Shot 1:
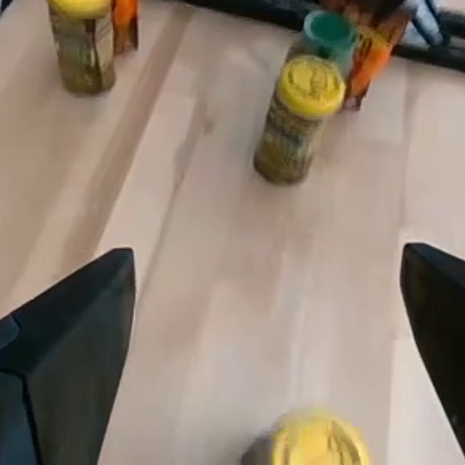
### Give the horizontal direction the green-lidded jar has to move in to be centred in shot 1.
left

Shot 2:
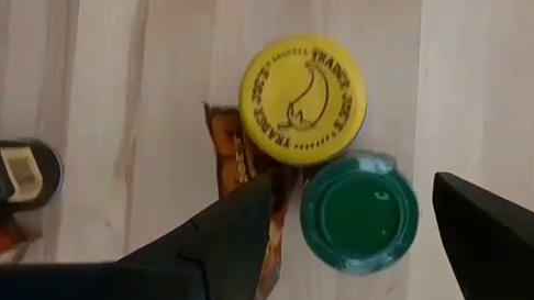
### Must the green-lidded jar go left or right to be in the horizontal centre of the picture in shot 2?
left

